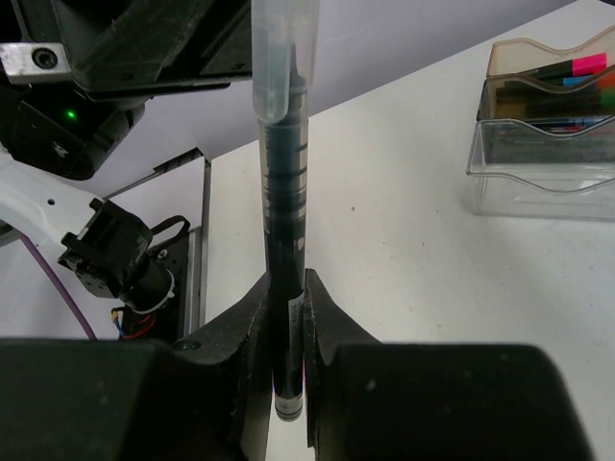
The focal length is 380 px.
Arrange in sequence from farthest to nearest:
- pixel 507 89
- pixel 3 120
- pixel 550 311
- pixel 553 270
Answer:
pixel 507 89 → pixel 553 270 → pixel 550 311 → pixel 3 120

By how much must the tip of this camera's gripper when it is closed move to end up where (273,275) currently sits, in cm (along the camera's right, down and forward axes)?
(-0.2, -0.7, -5.4)

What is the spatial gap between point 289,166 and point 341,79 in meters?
0.633

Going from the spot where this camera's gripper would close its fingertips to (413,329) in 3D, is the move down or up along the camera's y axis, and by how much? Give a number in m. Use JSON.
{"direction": "down", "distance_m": 0.070}

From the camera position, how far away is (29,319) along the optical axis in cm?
58.3

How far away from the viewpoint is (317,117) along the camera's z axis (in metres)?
0.640

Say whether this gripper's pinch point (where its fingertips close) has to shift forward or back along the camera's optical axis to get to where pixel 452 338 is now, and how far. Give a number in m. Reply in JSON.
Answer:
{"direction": "forward", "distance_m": 0.179}

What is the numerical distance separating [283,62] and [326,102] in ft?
2.124

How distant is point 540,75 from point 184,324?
52.8cm

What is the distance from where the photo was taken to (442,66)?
1.967 feet

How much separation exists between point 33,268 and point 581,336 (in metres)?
0.811

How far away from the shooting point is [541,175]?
1.312 ft

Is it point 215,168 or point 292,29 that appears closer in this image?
point 292,29

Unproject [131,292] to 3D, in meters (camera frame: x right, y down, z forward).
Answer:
(-0.204, 0.065, 0.432)

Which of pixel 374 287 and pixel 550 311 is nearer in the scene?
pixel 550 311

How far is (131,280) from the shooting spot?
42.0cm

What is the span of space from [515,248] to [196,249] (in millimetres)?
397

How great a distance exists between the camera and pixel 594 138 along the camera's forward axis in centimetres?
36.6

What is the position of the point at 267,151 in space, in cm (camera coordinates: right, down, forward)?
(-0.8, -1.8, 7.8)

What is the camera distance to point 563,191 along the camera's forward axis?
1.105ft

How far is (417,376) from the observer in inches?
1.29

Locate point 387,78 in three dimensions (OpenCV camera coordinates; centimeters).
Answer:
(14.1, -28.0, 66.3)

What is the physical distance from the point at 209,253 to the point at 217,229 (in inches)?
1.75

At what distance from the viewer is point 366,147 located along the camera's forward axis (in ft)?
1.773

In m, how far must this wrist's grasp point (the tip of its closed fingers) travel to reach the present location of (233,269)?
0.346

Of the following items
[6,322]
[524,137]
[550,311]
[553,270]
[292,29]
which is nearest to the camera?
[292,29]

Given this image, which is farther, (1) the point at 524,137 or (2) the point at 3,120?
(1) the point at 524,137
